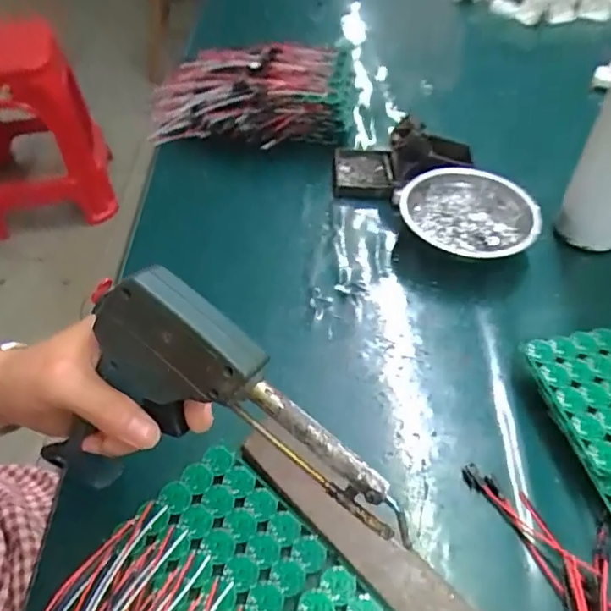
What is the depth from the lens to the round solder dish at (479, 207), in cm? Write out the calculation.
Edges: (400, 192), (540, 232)
Physical size parallel to the image plane ~ 14.0 cm
Apparent size = sqrt((540 - 400)**2 + (232 - 192)**2) = 146 px
Focal length ~ 550 px
Distance = focal length * physical size / apparent size = 550 * 14.0 / 146 = 52.7 cm
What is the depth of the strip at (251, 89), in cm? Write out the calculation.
Edges: (154, 94), (354, 104)
Physical size parallel to the image plane ~ 24.1 cm
Apparent size = sqrt((354 - 154)**2 + (104 - 94)**2) = 200 px
Distance = focal length * physical size / apparent size = 550 * 24.1 / 200 = 66.3 cm
